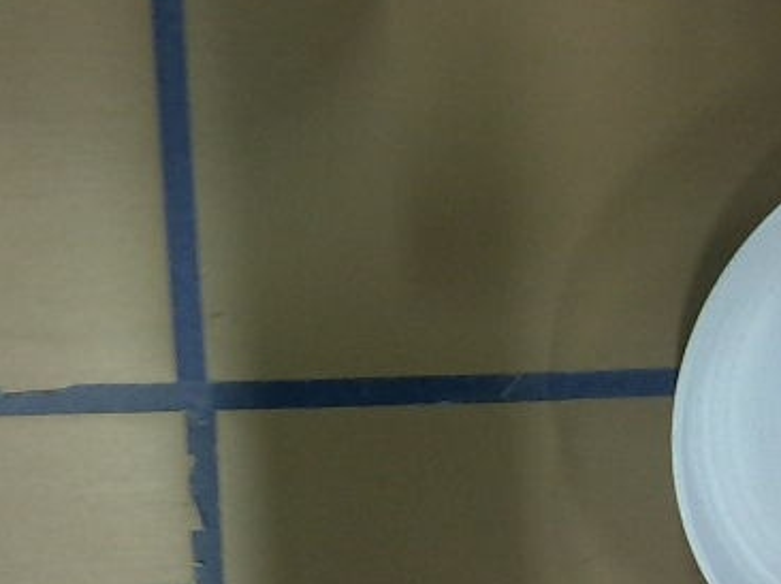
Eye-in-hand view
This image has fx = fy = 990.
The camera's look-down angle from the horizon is 78°.
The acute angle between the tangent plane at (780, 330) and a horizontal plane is 8°.
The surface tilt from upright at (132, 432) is 90°.
